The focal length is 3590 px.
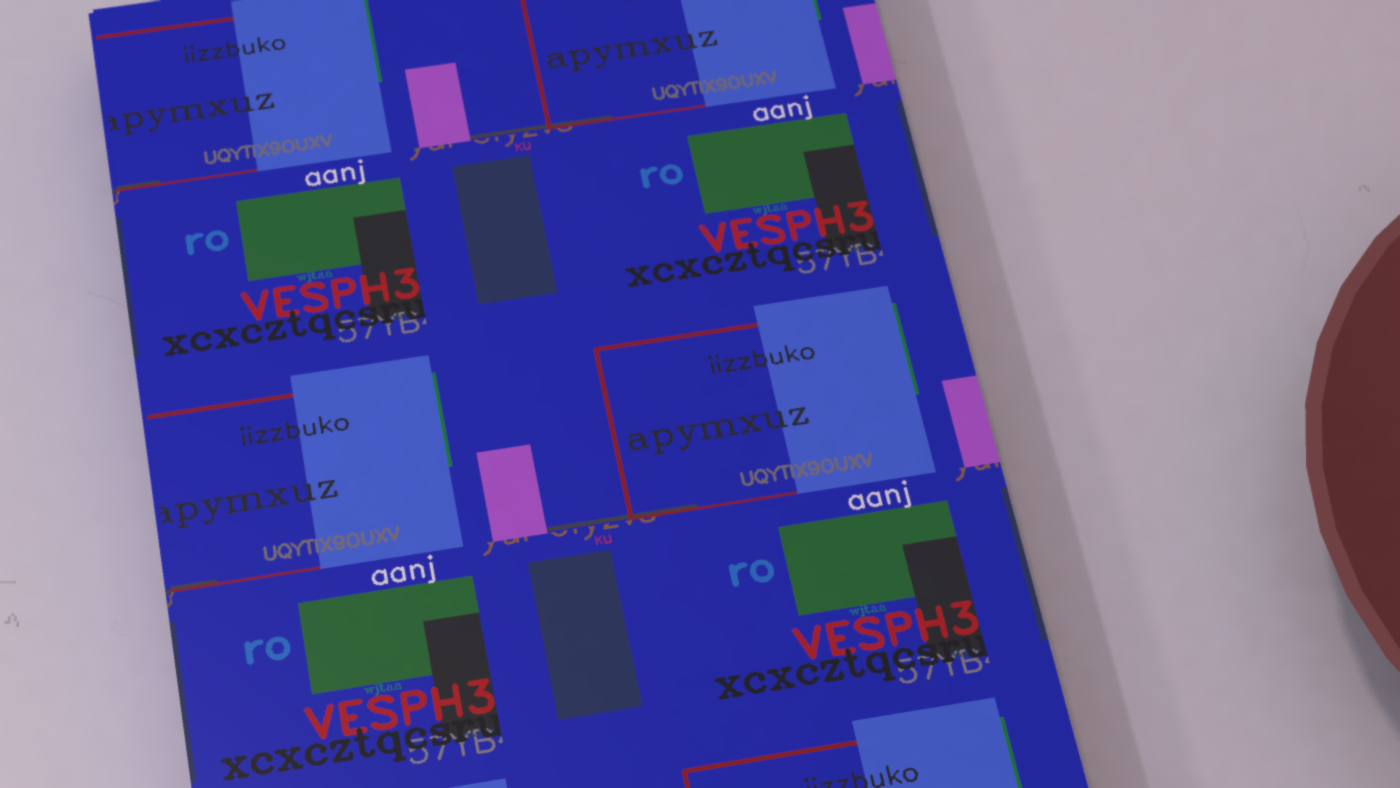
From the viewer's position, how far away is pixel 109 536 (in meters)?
0.66

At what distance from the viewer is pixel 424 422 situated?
0.65m

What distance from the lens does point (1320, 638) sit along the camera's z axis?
2.149 feet

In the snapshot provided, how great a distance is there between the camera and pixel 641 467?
650 millimetres

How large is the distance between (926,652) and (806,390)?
0.188ft

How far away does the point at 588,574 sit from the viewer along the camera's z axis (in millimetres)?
639

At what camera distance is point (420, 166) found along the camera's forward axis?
0.68 metres

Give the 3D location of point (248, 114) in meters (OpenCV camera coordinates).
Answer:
(-0.086, -0.054, 0.688)

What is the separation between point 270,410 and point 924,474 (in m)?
0.12

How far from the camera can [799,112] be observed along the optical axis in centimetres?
69.1

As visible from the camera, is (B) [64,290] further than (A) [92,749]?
Yes

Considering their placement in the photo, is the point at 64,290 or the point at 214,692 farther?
the point at 64,290

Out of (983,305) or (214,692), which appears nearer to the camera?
(214,692)

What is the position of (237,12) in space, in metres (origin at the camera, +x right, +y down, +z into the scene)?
(-0.090, -0.074, 0.700)

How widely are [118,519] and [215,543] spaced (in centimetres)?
3.0

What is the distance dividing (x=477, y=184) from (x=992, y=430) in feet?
0.35

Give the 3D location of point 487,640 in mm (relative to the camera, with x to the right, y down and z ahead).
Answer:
(-37, 43, 631)

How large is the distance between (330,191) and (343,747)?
0.380 ft

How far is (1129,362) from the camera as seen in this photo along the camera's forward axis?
0.68 m

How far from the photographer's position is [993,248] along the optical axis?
69.7cm

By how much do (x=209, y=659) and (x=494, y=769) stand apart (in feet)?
0.18
